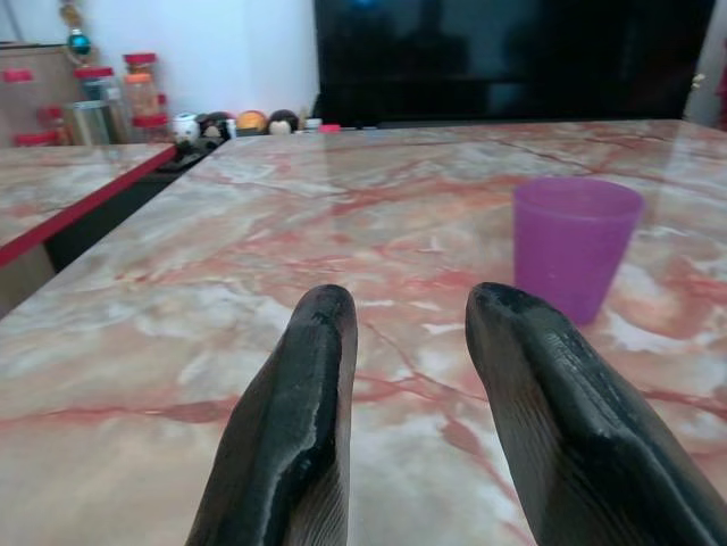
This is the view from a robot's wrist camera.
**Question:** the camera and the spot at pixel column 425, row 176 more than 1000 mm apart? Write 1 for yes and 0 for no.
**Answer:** 0

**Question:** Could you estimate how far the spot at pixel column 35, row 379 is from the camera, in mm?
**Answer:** 288 mm

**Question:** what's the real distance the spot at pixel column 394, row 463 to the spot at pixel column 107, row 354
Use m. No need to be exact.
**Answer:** 0.21 m

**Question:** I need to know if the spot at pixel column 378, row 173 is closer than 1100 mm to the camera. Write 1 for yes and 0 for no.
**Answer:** 1

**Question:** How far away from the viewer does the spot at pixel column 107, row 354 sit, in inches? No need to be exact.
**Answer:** 12 in

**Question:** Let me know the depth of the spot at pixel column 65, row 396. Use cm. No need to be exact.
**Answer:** 27 cm

